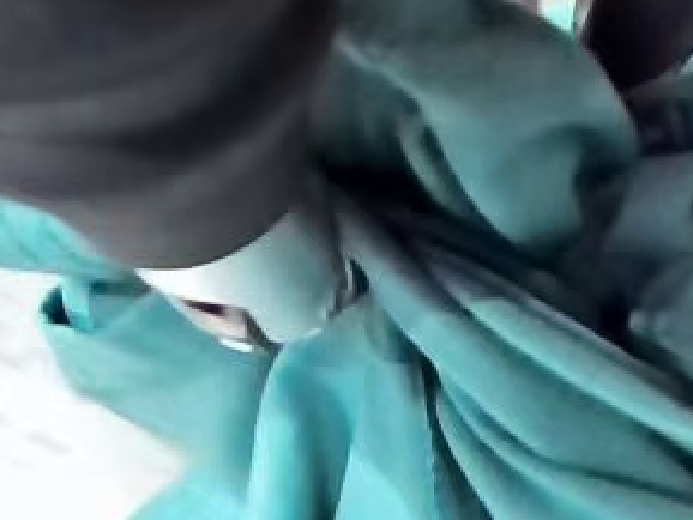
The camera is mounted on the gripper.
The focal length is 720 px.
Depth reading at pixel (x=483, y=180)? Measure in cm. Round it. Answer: About 8 centimeters.
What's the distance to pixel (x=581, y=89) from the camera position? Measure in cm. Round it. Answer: About 8 centimeters.
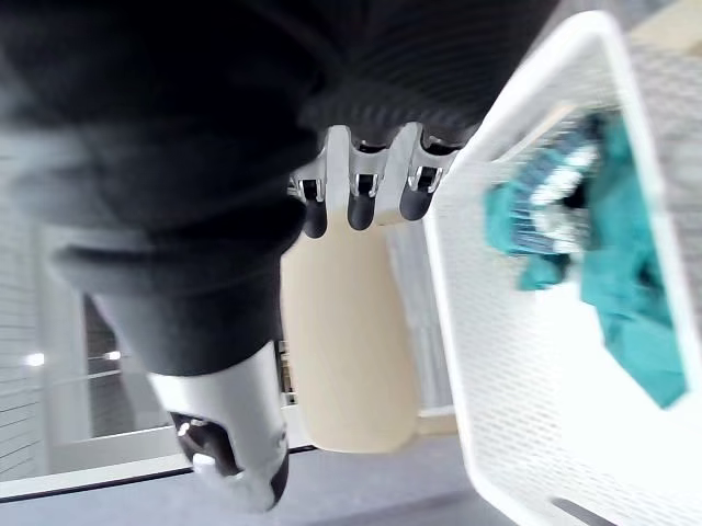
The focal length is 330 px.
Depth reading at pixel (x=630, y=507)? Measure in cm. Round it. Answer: About 30 centimeters.
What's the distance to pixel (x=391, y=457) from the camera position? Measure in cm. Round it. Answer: About 59 centimeters.
